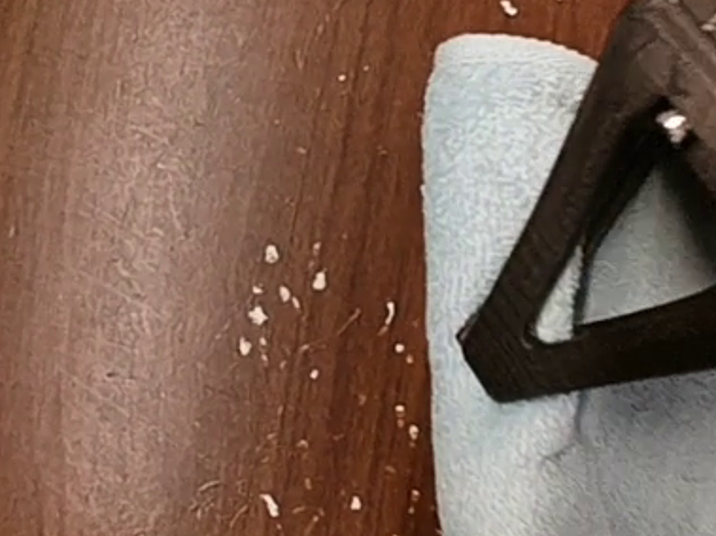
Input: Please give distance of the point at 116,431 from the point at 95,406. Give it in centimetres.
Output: About 0.8 centimetres apart.
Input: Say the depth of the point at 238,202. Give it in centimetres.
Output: About 15.4 centimetres from the camera.
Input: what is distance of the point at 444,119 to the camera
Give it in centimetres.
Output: About 12.9 centimetres.
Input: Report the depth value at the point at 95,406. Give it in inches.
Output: Roughly 6.0 inches.
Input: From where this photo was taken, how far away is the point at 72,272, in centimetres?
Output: Around 15.3 centimetres.
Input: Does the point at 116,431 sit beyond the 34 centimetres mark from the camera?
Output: No
